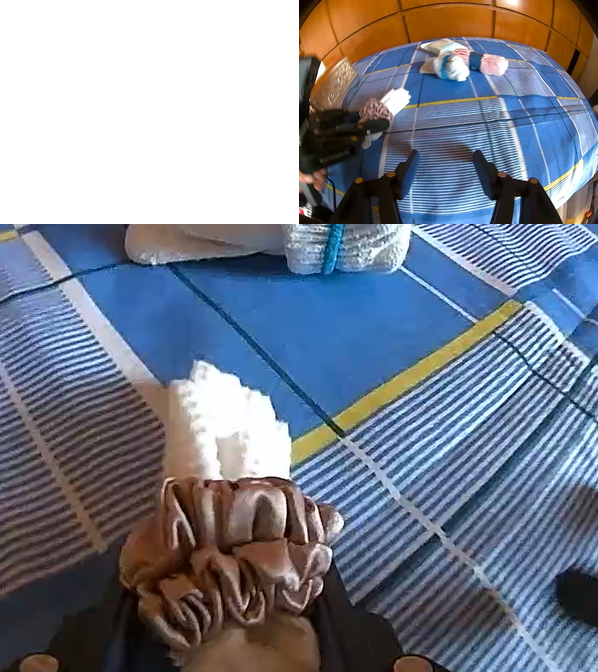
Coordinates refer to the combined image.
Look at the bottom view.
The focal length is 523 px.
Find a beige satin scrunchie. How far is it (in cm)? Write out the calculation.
Position in the image: (227, 571)
Opposite edges: (207, 480), (257, 625)
Size in pixels = √((257 − 207)² + (625 − 480)²) = 153 px
Real size ≈ 2.9 cm
Distance = focal length × real size ÷ size in pixels = 523 × 2.9 ÷ 153 = 9.9 cm
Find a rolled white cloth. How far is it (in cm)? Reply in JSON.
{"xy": [227, 436], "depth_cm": 12.8}
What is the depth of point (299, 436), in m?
0.159
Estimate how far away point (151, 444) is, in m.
0.152
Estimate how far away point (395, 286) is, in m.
0.212
